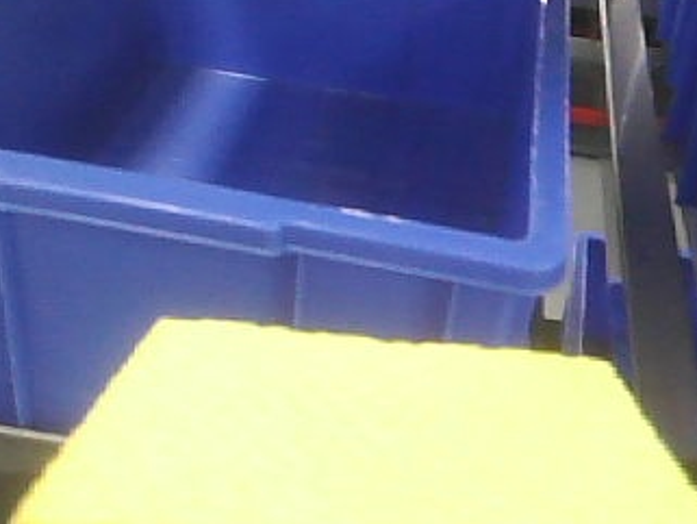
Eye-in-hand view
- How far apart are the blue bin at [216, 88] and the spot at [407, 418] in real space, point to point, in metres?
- About 0.788 metres
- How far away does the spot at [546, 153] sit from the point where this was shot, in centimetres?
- About 48.4 centimetres
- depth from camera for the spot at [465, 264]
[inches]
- About 15.7 inches
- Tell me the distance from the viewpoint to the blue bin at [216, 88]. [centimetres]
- About 85.8 centimetres
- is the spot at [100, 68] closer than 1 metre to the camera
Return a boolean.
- True
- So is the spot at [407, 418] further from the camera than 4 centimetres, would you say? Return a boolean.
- True
